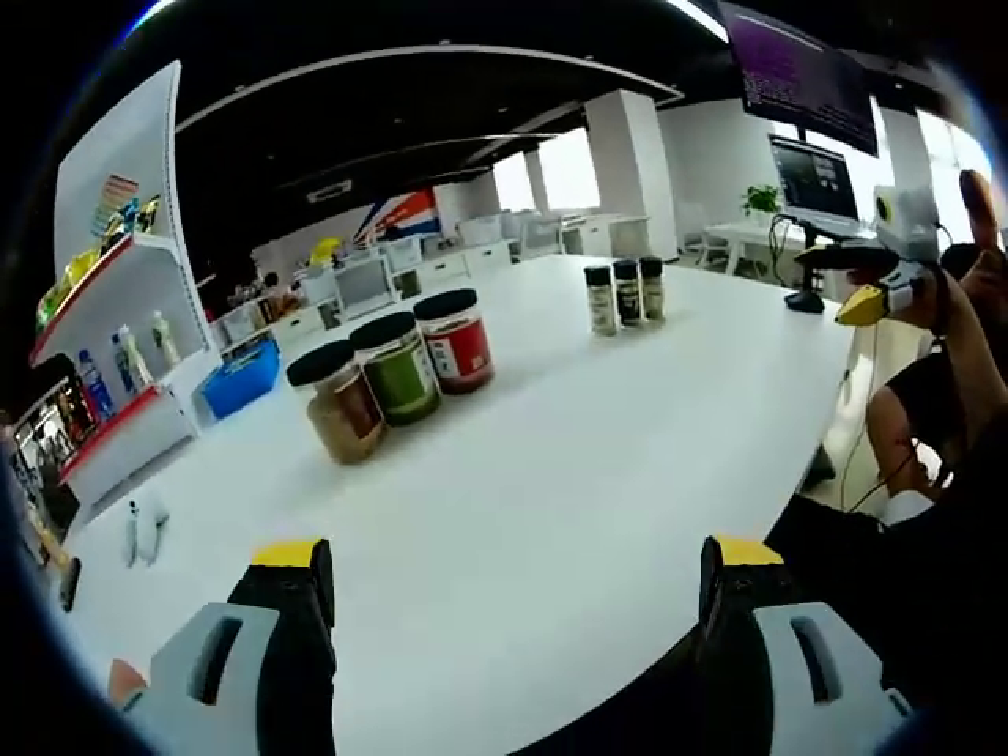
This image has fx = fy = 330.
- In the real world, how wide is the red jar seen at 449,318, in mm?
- Something like 71 mm.
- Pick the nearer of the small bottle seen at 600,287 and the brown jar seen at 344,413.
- Should be the brown jar.
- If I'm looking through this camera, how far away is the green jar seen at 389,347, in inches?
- That's 13.7 in.
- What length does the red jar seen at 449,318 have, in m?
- close to 0.132 m
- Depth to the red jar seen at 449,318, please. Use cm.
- The red jar seen at 449,318 sits about 38.7 cm away.
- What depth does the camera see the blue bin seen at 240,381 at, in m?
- 0.582 m from the camera.
